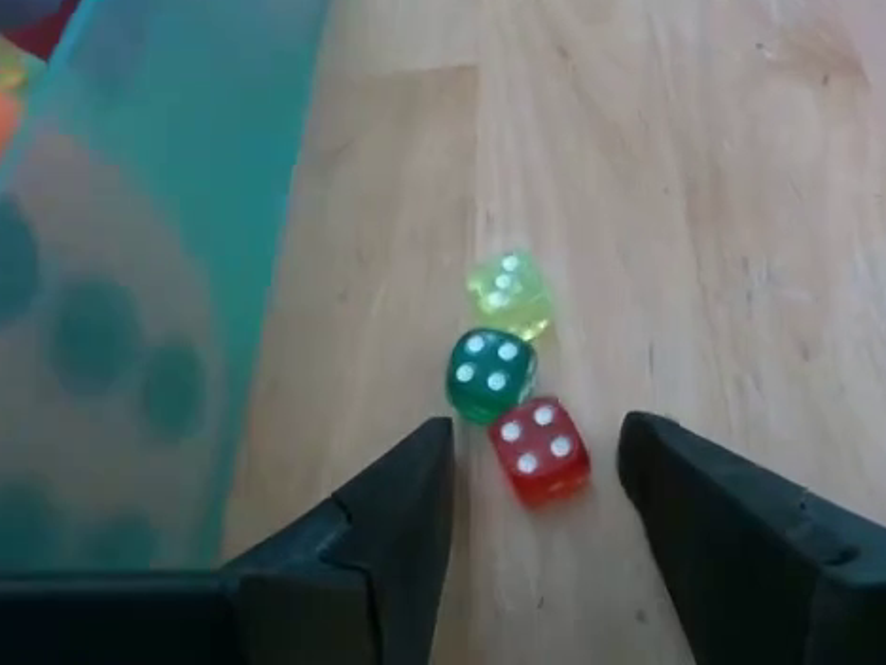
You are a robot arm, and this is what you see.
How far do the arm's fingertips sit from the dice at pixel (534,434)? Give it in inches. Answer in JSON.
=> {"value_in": 0.3}
